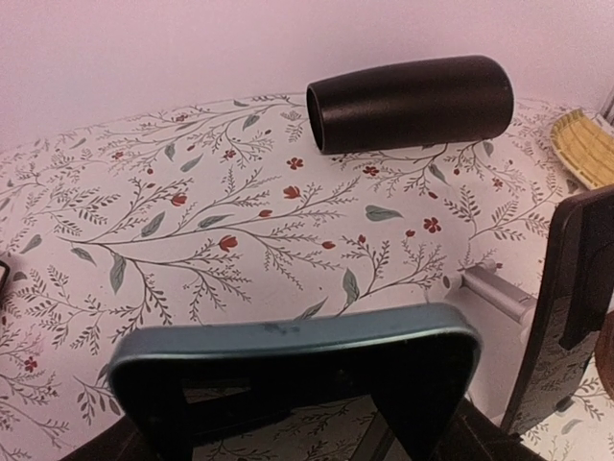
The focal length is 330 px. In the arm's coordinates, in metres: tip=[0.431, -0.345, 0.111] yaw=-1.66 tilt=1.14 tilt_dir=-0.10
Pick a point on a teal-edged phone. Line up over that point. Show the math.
Teal-edged phone: at (293, 338)
Where the gripper would land: (304, 391)
Error right in the picture ≈ -0.002 m
Error up in the picture ≈ 0.001 m
Picture right, in the arm's axes = (cos(yaw), sin(yaw)) = (cos(-1.66), sin(-1.66)) = (-0.089, -0.996)
Picture up, in the arm's axes = (-sin(yaw), cos(yaw)) = (0.996, -0.089)
Move = error right · picture right + error up · picture up = -0.002 · (-0.089, -0.996) + 0.001 · (0.996, -0.089) = (0.001, 0.002) m
Target = tip + move = (0.431, -0.345) + (0.001, 0.002) = (0.432, -0.343) m
Distance to move = √(0.001² + 0.002²) = 0.002 m
Lined up before the move (within 0.02 m)? 0.002 < 0.02, so yes
